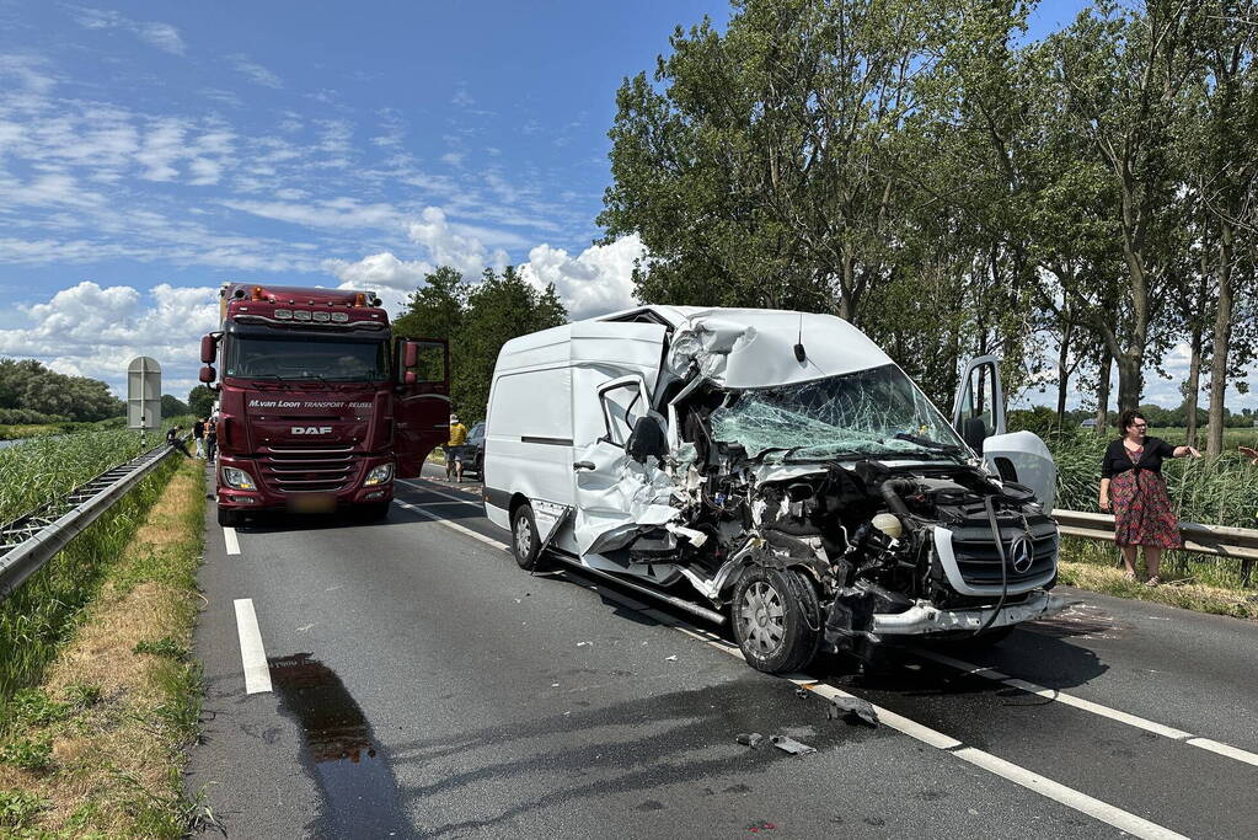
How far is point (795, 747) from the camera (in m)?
4.44
